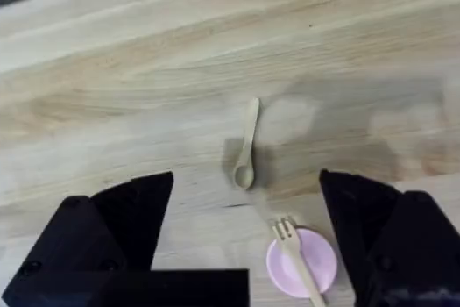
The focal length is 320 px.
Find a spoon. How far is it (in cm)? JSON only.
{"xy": [244, 171], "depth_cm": 38.3}
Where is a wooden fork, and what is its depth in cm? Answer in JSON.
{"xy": [285, 231], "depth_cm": 37.1}
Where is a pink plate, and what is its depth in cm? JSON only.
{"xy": [318, 253], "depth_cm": 36.3}
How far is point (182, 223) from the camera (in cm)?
40.2
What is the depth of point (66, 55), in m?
0.427
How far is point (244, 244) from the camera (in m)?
0.388
